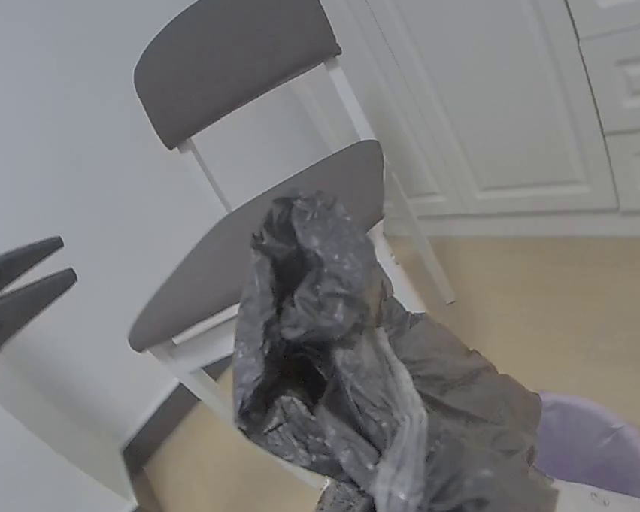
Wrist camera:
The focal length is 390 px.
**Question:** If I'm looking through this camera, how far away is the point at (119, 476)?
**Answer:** ~88.5 cm

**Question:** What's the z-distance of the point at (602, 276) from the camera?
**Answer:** ~65.3 cm

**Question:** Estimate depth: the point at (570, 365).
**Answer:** ~55.7 cm

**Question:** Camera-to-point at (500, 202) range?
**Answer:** ~88.2 cm

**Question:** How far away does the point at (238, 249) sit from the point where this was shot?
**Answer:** ~52.8 cm

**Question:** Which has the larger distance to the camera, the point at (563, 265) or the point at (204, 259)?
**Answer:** the point at (563, 265)

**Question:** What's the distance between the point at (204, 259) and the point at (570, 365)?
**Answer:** ~62.1 cm

